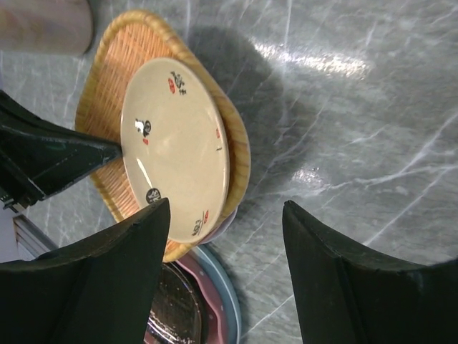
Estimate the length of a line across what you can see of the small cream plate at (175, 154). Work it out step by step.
True span ~ 14.9 cm
Edge pixels: (159, 58), (190, 241)
Apparent span = sqrt((190 - 159)**2 + (241 - 58)**2) = 186 px
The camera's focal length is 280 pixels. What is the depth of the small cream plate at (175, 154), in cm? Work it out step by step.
Distance = focal length * true span / apparent span = 280 * 14.9 / 186 = 22.4 cm
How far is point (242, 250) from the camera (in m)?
0.316
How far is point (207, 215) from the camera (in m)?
0.218
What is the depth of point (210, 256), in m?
0.331
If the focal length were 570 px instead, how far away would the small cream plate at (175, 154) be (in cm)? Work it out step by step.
Distance = focal length * true span / apparent span = 570 * 14.9 / 186 = 45.7 cm
